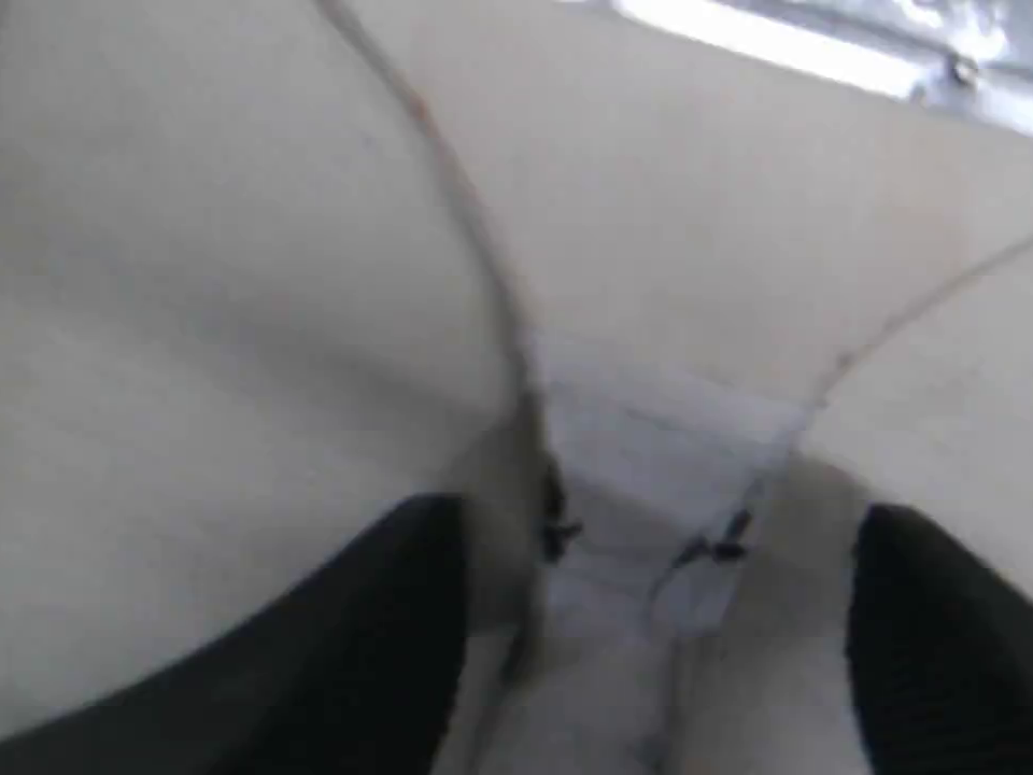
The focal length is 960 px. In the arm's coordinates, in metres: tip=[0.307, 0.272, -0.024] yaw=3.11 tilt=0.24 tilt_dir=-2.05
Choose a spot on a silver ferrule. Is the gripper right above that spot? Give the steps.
Silver ferrule: pixel (915, 56)
Going straight down, the gripper lands at: (651, 571)
Error right in the picture ≈ 0.031 m
Error up in the picture ≈ 0.064 m
Picture right, in the arm's axes = (cos(yaw), sin(yaw)) = (cos(3.11), sin(3.11)) = (-1.000, 0.032)
Picture up, in the arm's axes = (-sin(yaw), cos(yaw)) = (-0.032, -1.000)
Move = error right * picture right + error up * picture up = 0.031 * (-1.000, 0.032) + 0.064 * (-0.032, -1.000) = (-0.033, -0.063) m
New position = tip + move = (0.307, 0.272) + (-0.033, -0.063) = (0.274, 0.209) m
Distance to move = sqrt((-0.033)^2 + (-0.063)^2) = 0.071 m
Lined up (within 0.02 m)? 0.071 >= 0.02, so no
